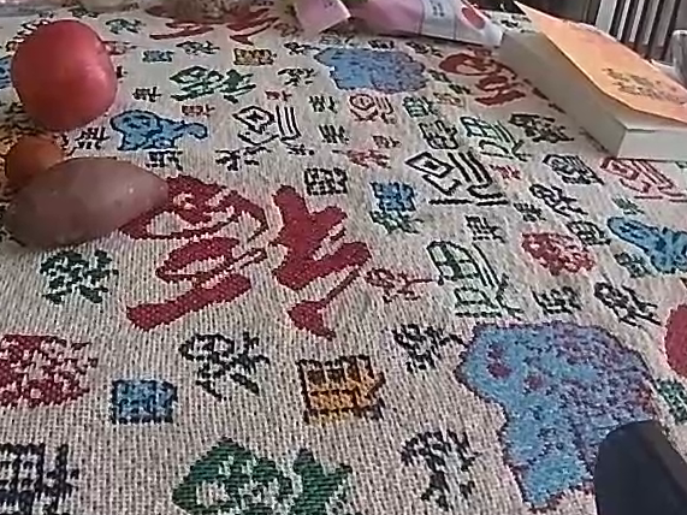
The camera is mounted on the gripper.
Prompt: Reading this image like a line of English text, which would you reach first, the red apple near [61, 72] or the book near [627, 93]?
Response: The red apple.

Prompt: For a vector drawn from the red apple near [61, 72] to the book near [627, 93] in image coordinates, does its horizontal component point right or left?
Response: Right.

